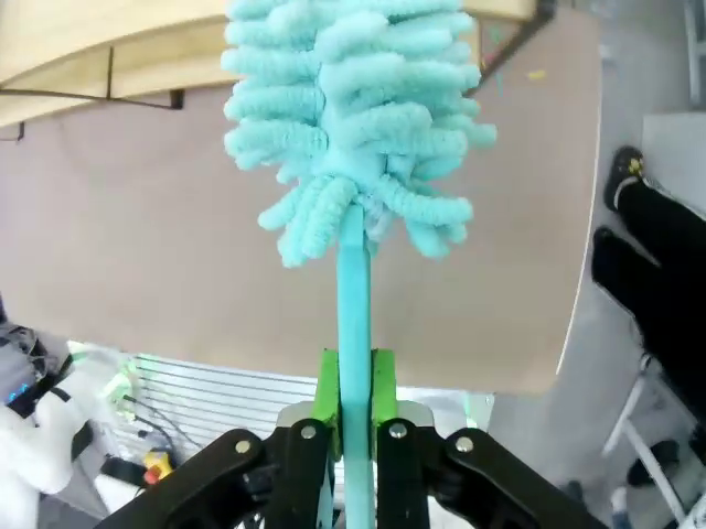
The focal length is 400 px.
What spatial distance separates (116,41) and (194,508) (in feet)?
0.819

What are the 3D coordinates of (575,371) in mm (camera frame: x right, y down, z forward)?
(914, 410, 1437)

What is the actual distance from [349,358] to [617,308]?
1604 millimetres

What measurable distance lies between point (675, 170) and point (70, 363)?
181.4cm

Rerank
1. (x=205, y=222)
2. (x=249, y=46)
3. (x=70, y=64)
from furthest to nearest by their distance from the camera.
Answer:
(x=205, y=222), (x=70, y=64), (x=249, y=46)

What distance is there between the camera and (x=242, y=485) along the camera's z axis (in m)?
0.087

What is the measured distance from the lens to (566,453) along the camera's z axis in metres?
1.569

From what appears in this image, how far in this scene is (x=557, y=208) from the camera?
0.501m

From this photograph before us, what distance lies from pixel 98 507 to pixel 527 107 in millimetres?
3788

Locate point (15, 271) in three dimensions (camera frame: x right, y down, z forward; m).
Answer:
(-0.762, -0.002, 0.671)

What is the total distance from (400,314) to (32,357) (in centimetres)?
246.1

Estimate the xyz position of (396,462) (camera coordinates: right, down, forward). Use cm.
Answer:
(1.0, 4.5, 8.7)

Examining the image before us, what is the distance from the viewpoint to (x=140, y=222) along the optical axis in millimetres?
589

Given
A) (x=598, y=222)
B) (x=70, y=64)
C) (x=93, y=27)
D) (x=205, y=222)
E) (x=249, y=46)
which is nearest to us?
(x=249, y=46)

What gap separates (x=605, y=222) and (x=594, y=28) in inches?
39.21

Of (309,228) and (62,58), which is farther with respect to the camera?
(62,58)

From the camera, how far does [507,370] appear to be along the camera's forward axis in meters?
0.587

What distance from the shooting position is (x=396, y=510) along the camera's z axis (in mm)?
72

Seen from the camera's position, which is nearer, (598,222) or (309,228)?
(309,228)

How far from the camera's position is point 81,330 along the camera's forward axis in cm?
68.3

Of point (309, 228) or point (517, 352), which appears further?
point (517, 352)

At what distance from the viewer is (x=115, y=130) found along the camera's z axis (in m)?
0.547

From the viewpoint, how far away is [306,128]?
10.5 centimetres
